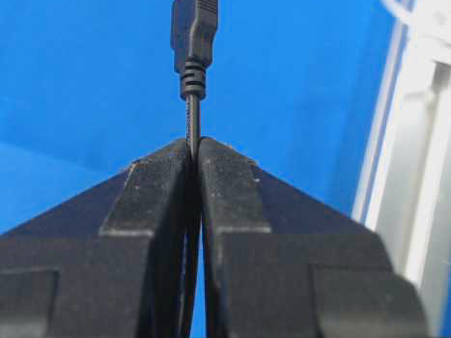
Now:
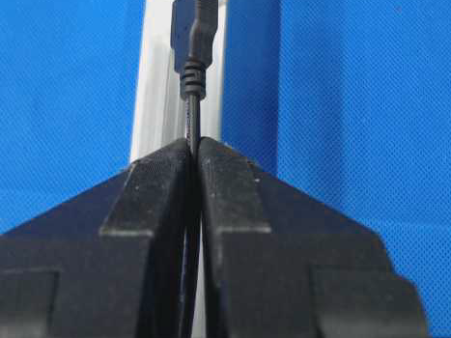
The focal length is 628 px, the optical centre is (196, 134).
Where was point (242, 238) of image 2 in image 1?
on the gripper
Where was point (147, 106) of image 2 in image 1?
[391, 161]
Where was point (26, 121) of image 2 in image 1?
[250, 146]
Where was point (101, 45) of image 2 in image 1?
[330, 87]
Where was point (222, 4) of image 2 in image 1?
out of view
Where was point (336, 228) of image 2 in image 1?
on the gripper
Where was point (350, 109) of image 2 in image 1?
out of view
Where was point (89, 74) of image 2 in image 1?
[315, 113]
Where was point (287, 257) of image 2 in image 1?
on the gripper
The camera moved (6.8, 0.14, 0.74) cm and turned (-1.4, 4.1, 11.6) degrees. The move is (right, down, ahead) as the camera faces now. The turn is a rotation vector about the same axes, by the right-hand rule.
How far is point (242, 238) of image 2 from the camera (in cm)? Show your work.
In image 1: it moves with the camera, so can't triangulate
Depth ≈ 8.1 cm
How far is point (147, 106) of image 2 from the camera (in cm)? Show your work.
In image 1: (391, 161)
Lens distortion: small
Without the rotation = (391, 161) rotated by (1.4, -4.1, -11.6) degrees = (343, 111)
Shift in x = 343 - 147 = 196 px
Pixels from centre = 343 - 196 = 147 px
Depth = (focal length * move right - pixels from centre * move ahead) / shift = (628 * 6.8 - 147 * 0.74) / 196 = (4270.4 - 108.78) / 196 = 4161.62 / 196 = 21.2 cm
